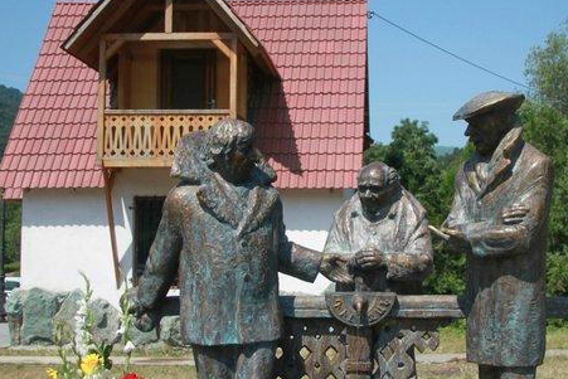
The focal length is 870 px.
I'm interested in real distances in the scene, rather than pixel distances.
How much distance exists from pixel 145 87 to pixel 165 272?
10.8 metres

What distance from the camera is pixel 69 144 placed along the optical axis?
607 inches

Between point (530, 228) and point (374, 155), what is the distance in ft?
66.9

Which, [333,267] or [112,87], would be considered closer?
[333,267]

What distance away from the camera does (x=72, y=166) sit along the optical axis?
49.5 feet

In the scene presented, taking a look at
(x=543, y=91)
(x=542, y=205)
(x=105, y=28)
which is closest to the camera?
(x=542, y=205)

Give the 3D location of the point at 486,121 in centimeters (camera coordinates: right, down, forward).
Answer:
(117, -39, 500)

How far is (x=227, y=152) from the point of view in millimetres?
5069

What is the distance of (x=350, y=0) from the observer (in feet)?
56.4

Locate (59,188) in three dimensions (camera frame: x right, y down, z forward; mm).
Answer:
(-3805, -13, 15201)

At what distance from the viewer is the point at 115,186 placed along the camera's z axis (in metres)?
15.2

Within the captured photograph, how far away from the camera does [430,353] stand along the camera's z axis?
13.2 metres

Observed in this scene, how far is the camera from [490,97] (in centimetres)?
495

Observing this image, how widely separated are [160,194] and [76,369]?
9623 mm

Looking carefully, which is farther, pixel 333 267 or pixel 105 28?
pixel 105 28

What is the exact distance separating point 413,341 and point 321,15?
475 inches

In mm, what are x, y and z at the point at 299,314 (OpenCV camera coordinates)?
(95, 785, 5474)

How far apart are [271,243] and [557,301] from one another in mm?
1764

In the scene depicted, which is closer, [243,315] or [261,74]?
[243,315]

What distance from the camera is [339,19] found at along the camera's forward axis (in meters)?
16.9

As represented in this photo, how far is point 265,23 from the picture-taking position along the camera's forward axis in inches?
672

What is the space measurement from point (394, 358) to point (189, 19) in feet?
35.8

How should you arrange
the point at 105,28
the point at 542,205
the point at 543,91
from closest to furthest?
the point at 542,205 → the point at 105,28 → the point at 543,91
